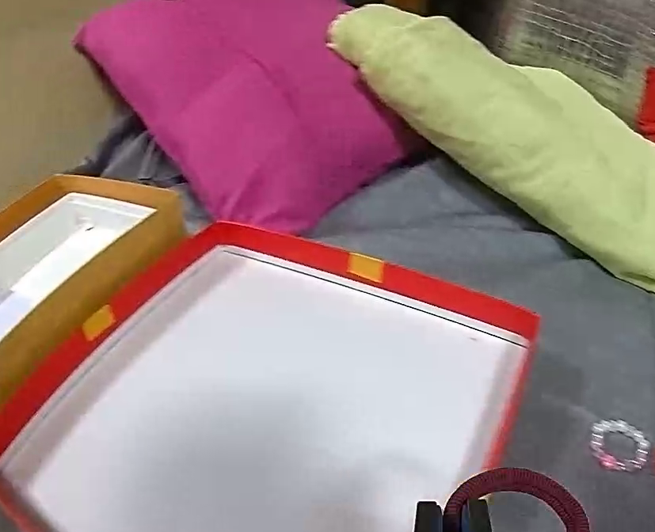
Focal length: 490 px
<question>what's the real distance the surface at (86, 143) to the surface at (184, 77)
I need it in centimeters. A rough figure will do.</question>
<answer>It's about 15 centimeters.</answer>
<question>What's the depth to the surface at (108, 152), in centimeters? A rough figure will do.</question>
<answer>52 centimeters from the camera.</answer>
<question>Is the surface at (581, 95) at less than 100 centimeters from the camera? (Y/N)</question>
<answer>Y</answer>
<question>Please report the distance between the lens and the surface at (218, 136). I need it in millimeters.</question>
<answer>I'd say 437 millimeters.</answer>
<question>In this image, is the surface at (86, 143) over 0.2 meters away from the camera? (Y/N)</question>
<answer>Y</answer>
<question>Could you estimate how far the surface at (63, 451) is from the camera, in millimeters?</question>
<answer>Looks like 246 millimeters.</answer>
